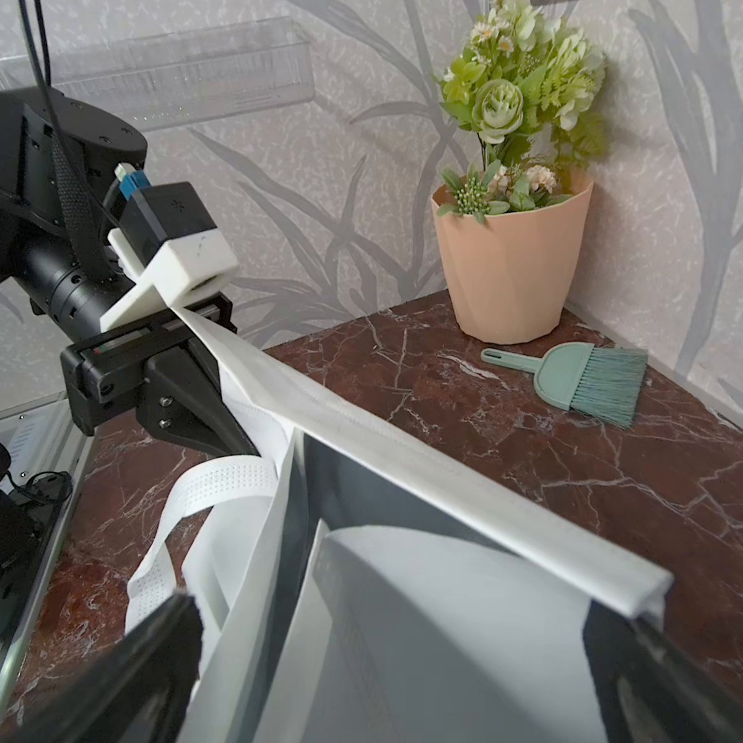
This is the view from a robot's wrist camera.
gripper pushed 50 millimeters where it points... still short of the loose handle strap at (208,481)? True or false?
true
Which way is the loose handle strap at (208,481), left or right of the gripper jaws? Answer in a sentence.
For the loose handle strap at (208,481), it's left.
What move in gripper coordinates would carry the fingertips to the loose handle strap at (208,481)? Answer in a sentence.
Move 100 millimeters left, 61 millimeters down and 114 millimeters forward.
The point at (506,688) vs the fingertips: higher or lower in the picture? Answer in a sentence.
The point at (506,688) is lower in the picture.
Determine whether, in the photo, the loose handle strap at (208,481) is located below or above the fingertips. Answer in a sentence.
In the photo, the loose handle strap at (208,481) is above the fingertips.
